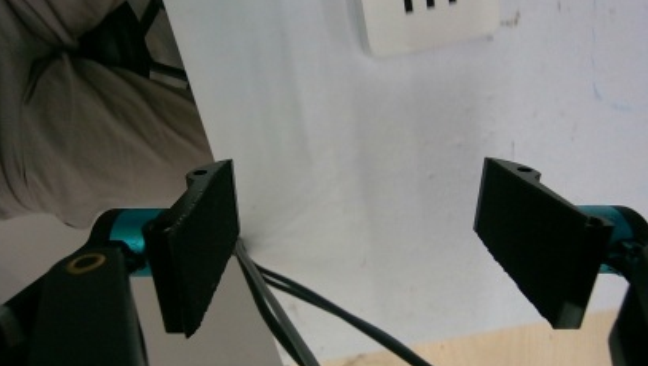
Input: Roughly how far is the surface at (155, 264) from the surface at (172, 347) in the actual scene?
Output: about 1.299 m
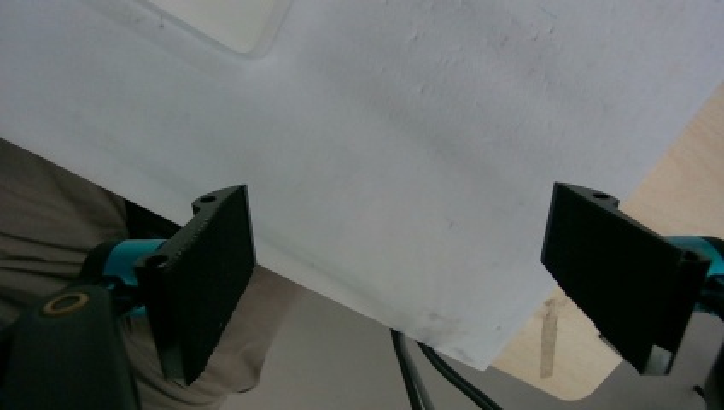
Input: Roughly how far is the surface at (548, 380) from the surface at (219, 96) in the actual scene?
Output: about 0.368 m
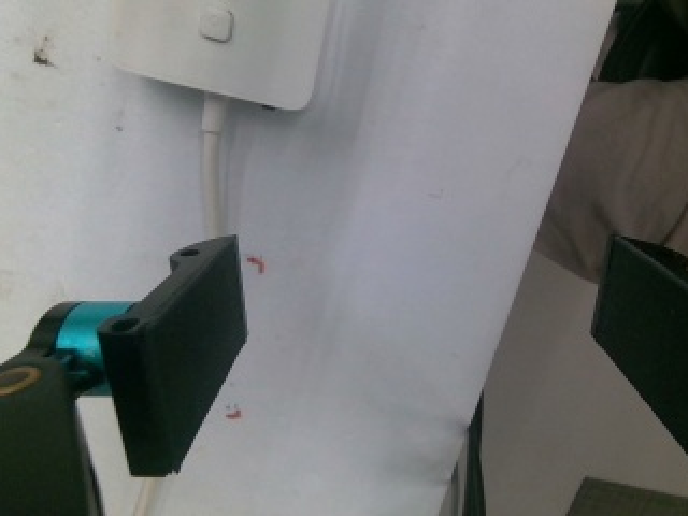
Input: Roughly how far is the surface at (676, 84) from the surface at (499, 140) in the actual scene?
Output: about 0.265 m
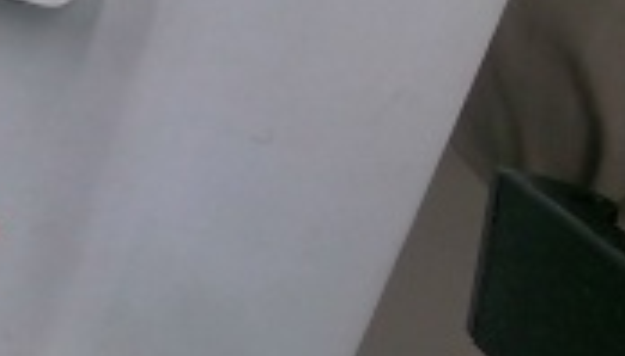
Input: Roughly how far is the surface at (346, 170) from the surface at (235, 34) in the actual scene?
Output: about 0.061 m
